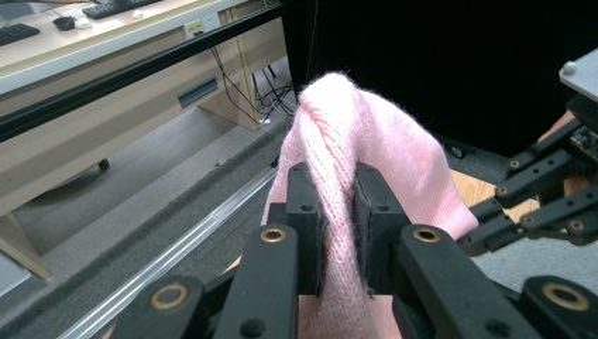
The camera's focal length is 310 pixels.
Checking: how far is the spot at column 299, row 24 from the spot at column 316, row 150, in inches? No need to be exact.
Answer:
About 53 inches, straight-line.
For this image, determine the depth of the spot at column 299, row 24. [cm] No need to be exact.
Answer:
Close to 130 centimeters.
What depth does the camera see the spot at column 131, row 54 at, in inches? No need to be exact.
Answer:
I'd say 43 inches.
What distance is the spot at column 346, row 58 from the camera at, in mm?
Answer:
About 1511 millimeters from the camera.
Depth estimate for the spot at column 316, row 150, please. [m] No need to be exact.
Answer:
0.10 meters.
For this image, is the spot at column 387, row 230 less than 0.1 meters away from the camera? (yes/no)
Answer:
Yes
